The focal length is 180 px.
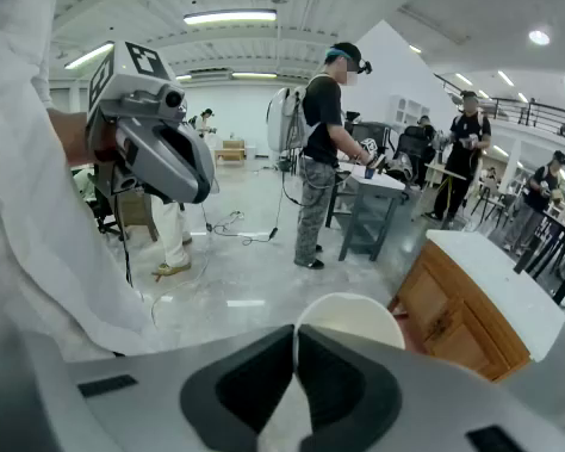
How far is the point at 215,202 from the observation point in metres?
2.545

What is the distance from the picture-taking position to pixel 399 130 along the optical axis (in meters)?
2.539

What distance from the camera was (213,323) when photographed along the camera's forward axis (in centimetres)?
100.6

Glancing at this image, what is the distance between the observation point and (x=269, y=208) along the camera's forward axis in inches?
97.04

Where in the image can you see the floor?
(544, 382)

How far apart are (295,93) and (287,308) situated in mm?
1339

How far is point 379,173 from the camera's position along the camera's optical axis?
1443 mm

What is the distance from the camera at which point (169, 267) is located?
1.334 m

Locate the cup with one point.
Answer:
(351, 320)

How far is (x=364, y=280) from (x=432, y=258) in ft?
2.818

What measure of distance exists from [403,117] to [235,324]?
478.0 cm

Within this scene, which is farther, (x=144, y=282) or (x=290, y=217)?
(x=290, y=217)

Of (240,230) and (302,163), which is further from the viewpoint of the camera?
(240,230)

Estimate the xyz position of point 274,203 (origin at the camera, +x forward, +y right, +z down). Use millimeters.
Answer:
(2604, -114, -329)

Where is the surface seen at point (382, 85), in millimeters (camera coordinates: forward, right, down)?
(2853, 1973, -2935)

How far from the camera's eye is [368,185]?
1227 millimetres

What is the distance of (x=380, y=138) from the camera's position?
245.1 cm

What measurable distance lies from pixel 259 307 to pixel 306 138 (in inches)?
43.28

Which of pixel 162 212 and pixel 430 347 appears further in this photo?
pixel 162 212
